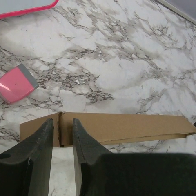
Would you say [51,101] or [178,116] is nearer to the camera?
[178,116]

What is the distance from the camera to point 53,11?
325 millimetres

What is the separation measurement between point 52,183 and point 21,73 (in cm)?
17.3

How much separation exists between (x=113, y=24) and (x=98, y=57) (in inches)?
4.24

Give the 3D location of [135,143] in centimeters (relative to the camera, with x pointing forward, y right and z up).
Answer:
(39.2, 7.8, -9.7)

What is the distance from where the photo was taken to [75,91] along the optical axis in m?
0.32

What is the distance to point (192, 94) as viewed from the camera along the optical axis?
1.944 ft

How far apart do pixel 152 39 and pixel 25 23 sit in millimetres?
356

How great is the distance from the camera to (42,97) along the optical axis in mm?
279

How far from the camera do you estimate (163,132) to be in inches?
8.69

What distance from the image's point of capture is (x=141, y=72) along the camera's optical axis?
1.492 feet

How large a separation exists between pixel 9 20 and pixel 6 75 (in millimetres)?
104

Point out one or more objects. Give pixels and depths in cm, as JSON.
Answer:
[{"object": "pink eraser", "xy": [16, 83], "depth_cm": 23.5}]

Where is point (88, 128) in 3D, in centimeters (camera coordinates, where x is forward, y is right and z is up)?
(16.0, -0.9, -2.7)

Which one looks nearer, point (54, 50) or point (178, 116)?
point (178, 116)

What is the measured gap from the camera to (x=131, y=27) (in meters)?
0.47

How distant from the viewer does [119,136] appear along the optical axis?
178mm
